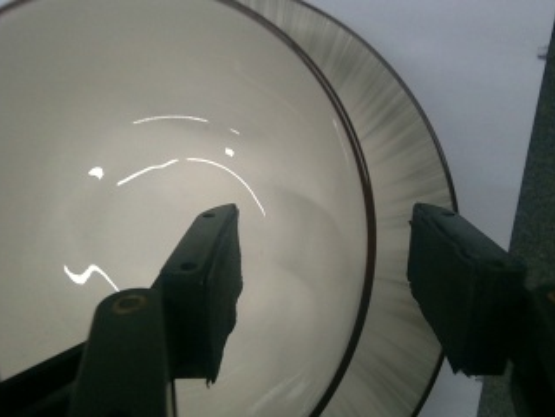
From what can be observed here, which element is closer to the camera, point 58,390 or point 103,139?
point 58,390

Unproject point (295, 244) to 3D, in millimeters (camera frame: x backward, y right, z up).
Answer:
(-145, 7, -14)

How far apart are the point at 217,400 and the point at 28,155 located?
119 mm

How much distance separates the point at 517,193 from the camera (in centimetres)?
14.4

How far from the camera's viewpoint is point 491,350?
0.240 ft

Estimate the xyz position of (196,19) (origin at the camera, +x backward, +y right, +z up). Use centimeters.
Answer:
(-13.2, -2.8, 6.5)

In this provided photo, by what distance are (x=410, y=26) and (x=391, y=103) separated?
5.0cm

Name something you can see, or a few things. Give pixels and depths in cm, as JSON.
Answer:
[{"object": "plate", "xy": [406, 172], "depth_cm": 12.4}, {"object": "bowl", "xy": [99, 172], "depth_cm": 15.8}]

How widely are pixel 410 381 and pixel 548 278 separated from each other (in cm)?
80.0

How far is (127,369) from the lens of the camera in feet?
0.166

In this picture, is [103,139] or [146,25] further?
[103,139]

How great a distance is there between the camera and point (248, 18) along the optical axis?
0.419 feet

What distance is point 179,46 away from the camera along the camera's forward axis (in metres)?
0.139

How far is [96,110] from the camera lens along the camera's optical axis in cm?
15.2

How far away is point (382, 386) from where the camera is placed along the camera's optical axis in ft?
0.394

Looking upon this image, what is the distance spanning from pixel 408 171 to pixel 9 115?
145 mm

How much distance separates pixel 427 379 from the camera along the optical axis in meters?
0.116

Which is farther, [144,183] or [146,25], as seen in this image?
[144,183]
